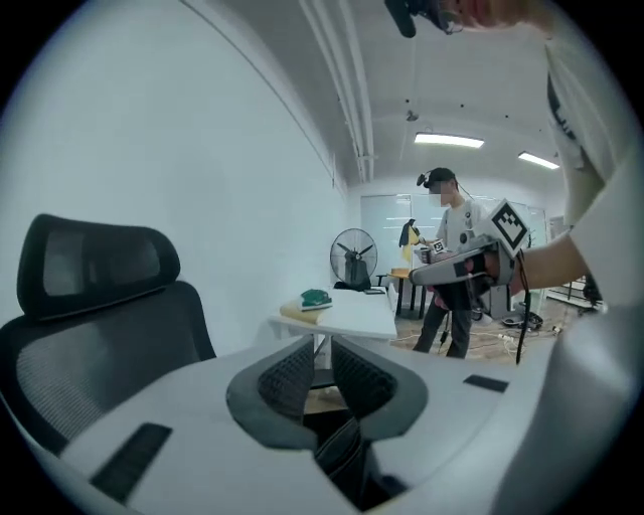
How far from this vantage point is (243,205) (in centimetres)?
62.5

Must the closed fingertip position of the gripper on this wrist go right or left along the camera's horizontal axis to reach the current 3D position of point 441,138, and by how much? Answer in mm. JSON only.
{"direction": "right", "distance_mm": 1867}

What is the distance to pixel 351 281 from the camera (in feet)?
7.364

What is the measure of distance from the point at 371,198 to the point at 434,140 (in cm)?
173.4

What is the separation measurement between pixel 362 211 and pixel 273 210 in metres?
2.867

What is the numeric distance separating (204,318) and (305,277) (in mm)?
890

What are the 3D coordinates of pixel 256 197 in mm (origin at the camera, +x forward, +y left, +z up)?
(703, 332, 308)

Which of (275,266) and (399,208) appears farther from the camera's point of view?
(399,208)

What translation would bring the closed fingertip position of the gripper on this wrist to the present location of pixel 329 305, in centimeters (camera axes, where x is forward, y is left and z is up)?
(63.2, -3.1, -18.2)

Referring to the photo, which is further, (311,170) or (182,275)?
(311,170)

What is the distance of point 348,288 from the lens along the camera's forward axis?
4.673ft

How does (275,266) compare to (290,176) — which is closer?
(275,266)

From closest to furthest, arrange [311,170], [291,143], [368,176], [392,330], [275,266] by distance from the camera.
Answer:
[392,330]
[275,266]
[291,143]
[311,170]
[368,176]

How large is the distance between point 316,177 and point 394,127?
2408 mm

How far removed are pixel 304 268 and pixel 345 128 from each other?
293.7cm

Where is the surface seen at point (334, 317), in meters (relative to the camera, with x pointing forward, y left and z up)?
(0.739, -0.065, -0.300)

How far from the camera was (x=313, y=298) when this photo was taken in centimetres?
72.0

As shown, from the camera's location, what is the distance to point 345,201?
3101 mm

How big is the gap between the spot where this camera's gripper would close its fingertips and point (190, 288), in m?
0.508

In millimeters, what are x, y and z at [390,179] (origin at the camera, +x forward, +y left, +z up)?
(3057, -1574, 1800)

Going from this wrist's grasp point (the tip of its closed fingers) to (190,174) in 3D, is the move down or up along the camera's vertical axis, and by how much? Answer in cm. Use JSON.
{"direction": "up", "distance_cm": 33.8}

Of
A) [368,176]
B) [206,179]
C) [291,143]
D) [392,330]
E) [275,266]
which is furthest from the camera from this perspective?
[368,176]

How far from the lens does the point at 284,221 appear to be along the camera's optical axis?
95.8 cm

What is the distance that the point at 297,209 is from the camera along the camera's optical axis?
43.97 inches

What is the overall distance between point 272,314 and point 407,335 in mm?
2162

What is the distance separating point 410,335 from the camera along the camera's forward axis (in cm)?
197.2

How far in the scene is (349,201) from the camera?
3.380 m
